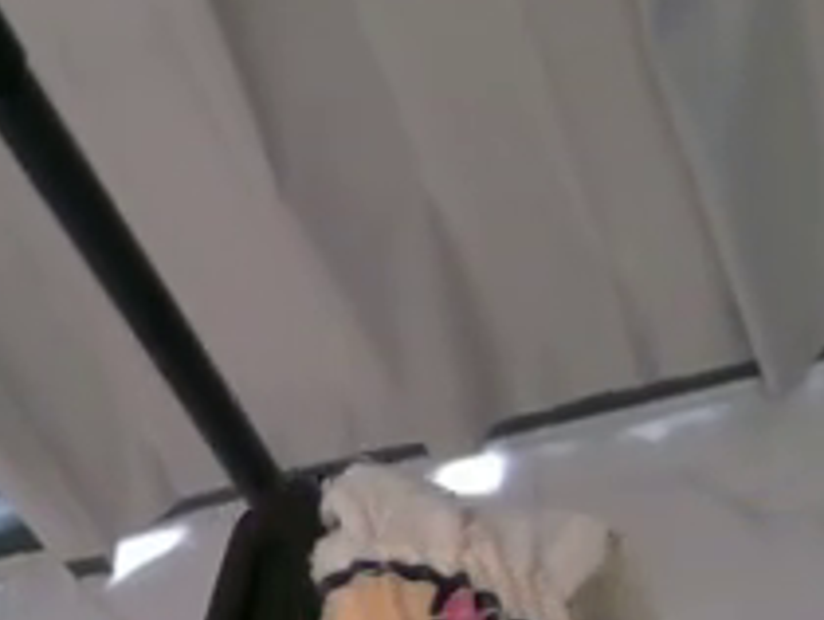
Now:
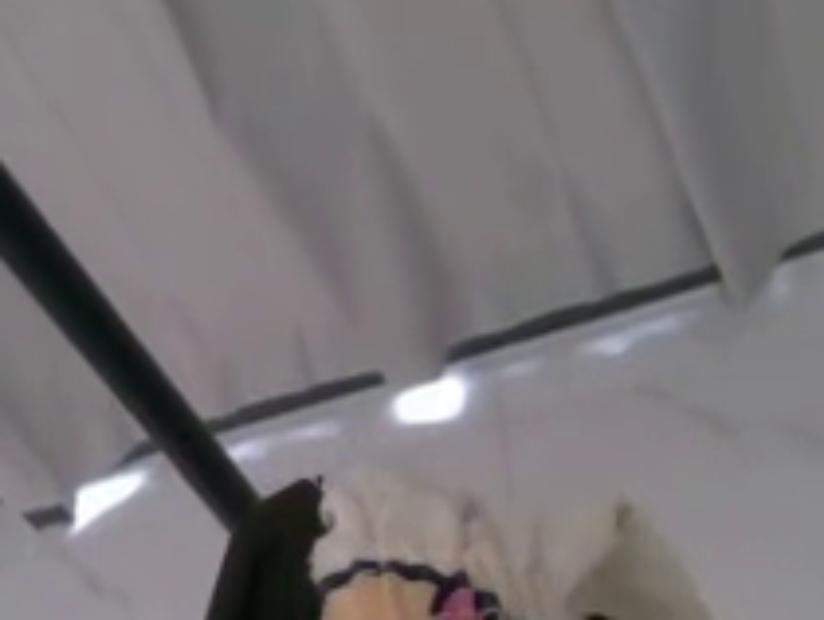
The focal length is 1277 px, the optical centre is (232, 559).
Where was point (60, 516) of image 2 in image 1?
[100, 566]
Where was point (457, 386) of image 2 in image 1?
[497, 462]
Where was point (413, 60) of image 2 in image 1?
[473, 148]
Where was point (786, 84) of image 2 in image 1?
out of view
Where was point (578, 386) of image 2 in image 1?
[615, 469]
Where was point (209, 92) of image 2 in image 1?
[276, 167]
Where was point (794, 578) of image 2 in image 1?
out of view
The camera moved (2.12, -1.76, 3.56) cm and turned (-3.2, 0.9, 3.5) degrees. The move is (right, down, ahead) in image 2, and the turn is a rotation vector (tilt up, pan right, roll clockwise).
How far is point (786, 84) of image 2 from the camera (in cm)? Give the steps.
In image 1: out of view, so can't triangulate
Depth by eye ≈ 131.8 cm
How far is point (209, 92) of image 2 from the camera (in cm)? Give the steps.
In image 1: (276, 167)
Lens distortion: small
Corrected for the turn = (276, 167) rotated by (3.2, -0.9, -3.5) degrees = (230, 86)
Disparity in x = 230 - 209 = 21 px
Pixels from centre = 230 - 232 = -2 px
Depth = (focal length · move right - pixels from centre · move ahead) / disparity = (1277 · 2.12 - (-2) · 3.56) / 21 = (2707.24 - (-7.12)) / 21 = 2714.36 / 21 = 129.3 cm
